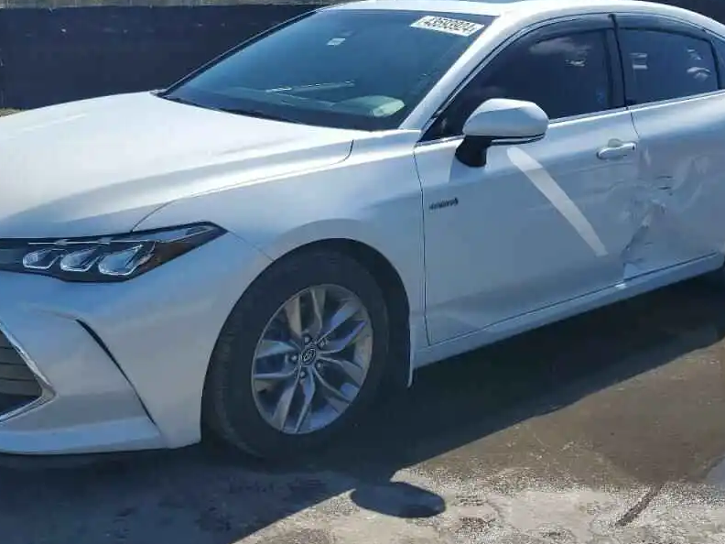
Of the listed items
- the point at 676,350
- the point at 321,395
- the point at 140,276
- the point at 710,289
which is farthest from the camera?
the point at 710,289

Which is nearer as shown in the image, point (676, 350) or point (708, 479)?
point (708, 479)

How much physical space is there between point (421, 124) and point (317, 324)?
2.96 ft

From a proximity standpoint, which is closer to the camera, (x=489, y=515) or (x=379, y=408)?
(x=489, y=515)

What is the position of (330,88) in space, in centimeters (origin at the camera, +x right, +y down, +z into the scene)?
(-13, -77, 442)

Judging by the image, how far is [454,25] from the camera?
456 centimetres

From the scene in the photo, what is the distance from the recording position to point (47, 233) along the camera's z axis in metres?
3.29

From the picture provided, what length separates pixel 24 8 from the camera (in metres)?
15.0

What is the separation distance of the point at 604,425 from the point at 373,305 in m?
1.15

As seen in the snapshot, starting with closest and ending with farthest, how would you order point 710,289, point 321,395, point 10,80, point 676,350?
point 321,395 < point 676,350 < point 710,289 < point 10,80

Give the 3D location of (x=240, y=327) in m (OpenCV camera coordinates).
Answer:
(-0.40, 0.18, 3.49)

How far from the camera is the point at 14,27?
1474cm

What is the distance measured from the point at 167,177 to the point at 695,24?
130 inches

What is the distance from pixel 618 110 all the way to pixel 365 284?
1745 mm

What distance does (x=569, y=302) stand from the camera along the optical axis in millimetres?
4738

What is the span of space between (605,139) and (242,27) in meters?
11.6

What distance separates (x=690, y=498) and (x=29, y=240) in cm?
240

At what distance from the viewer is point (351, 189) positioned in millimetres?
3753

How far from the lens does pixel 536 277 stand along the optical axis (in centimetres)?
449

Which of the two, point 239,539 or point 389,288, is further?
point 389,288

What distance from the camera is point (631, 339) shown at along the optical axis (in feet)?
17.6

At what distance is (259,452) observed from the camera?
3714 mm

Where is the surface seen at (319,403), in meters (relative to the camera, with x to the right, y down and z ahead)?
(-0.16, 0.48, 3.89)
